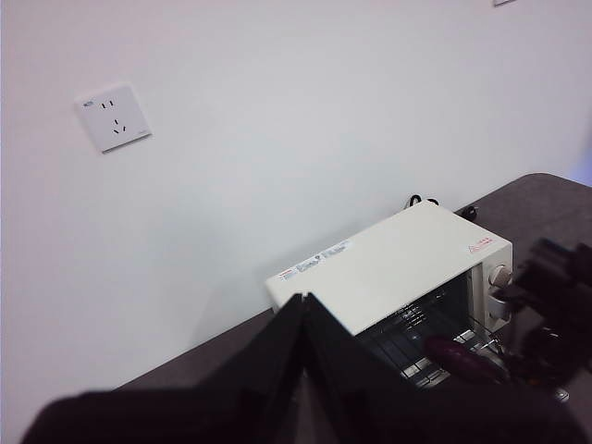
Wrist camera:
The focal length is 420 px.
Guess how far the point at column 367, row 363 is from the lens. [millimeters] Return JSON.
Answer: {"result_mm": 86}
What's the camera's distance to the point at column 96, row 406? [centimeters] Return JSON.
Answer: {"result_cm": 5.5}
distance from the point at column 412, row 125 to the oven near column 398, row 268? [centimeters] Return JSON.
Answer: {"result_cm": 41.1}
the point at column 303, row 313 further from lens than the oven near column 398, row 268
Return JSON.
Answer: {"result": false}
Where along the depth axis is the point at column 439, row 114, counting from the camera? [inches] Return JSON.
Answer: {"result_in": 38.1}
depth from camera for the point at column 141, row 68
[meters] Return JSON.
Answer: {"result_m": 0.661}
